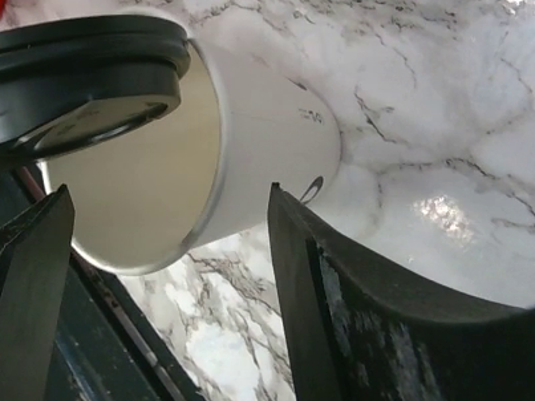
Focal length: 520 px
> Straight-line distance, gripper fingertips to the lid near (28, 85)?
The gap is 5.4 cm.
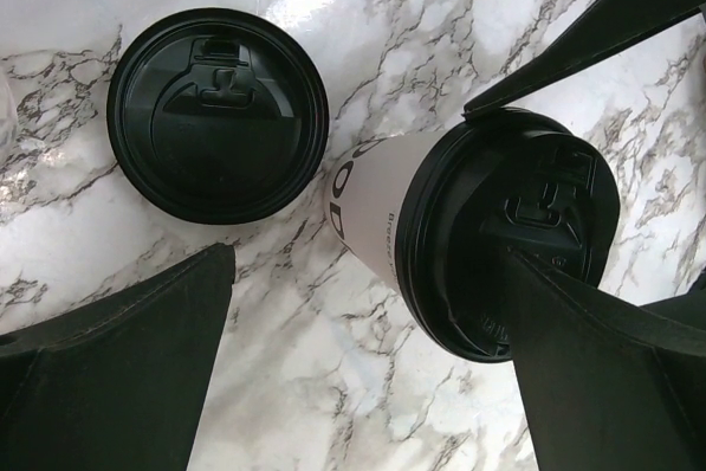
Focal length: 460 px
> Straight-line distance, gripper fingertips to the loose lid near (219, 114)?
The gap is 10.4 cm.
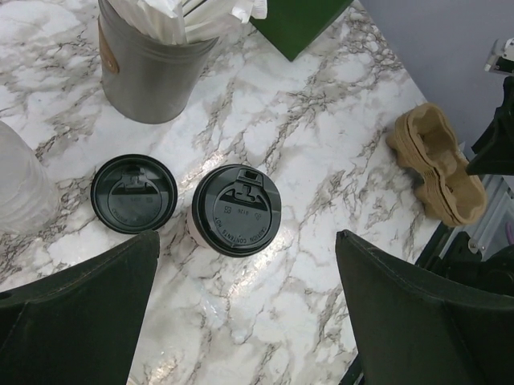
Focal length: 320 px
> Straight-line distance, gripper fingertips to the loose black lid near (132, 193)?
The gap is 25.5 cm.
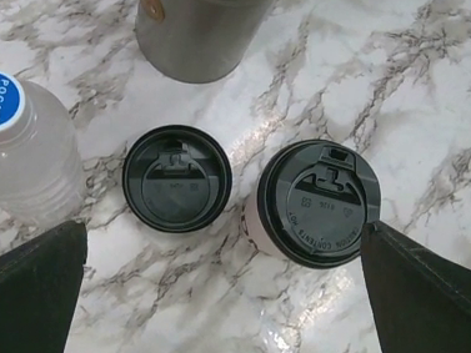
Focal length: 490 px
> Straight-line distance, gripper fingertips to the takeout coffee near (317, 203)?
The gap is 18.8 cm.
